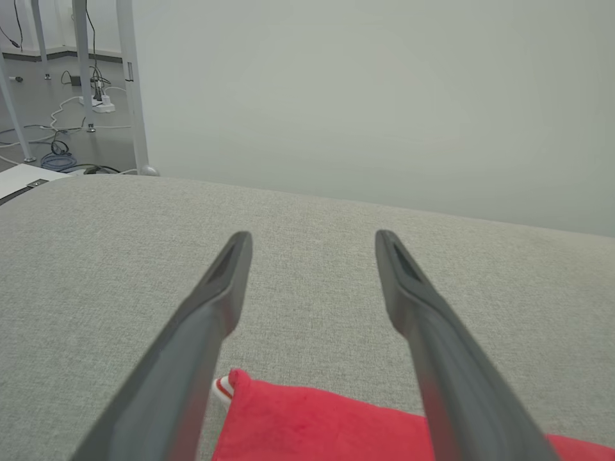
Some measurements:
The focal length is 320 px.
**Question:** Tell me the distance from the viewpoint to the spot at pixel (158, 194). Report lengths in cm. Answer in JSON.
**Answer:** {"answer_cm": 39.2}

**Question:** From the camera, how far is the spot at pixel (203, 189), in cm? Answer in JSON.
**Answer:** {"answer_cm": 42.9}

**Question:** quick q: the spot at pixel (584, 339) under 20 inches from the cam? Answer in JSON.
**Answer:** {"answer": true}

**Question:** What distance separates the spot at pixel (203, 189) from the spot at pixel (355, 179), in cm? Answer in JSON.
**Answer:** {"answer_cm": 36.8}

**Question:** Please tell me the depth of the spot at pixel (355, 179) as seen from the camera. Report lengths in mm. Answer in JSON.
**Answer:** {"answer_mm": 691}

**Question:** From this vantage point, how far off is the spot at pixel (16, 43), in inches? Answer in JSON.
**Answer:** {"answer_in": 79.1}

